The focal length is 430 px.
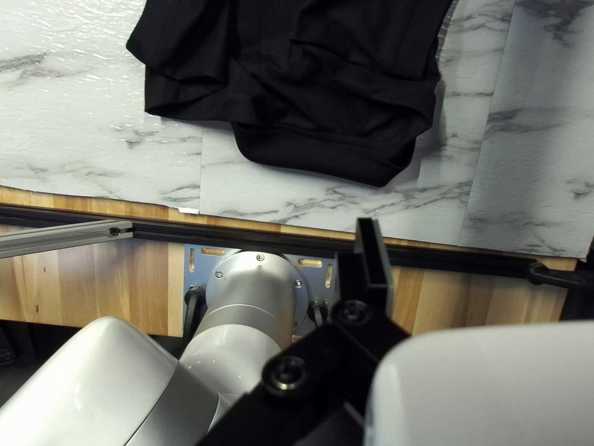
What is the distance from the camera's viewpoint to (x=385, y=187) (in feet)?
1.619

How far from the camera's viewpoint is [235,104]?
1.421 feet

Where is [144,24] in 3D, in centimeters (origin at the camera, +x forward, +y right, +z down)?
(43.6, -14.9, -19.6)

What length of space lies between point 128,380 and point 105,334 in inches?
1.28

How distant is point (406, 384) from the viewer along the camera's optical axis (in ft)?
0.230

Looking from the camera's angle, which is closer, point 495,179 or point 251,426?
point 251,426

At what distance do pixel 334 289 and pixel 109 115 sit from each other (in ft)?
1.063

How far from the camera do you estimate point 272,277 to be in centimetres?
47.2

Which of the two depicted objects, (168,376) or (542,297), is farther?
(542,297)

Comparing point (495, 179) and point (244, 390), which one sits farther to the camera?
point (495, 179)

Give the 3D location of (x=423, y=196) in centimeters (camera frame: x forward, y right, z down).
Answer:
(49.3, 14.5, -3.1)

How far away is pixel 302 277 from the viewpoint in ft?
1.720

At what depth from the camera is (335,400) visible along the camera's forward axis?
0.104m

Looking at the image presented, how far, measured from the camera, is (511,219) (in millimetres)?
496

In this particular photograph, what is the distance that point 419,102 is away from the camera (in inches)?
16.98

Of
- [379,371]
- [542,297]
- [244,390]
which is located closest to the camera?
[379,371]

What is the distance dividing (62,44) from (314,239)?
13.42 inches

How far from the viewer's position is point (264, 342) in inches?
14.14

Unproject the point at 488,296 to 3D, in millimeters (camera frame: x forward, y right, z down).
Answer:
(532, 239, 92)

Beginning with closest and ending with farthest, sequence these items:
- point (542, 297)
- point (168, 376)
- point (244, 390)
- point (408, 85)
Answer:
point (168, 376), point (244, 390), point (408, 85), point (542, 297)

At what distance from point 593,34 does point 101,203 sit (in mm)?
566

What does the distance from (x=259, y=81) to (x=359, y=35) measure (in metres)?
0.109

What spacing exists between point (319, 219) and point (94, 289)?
30.0 cm
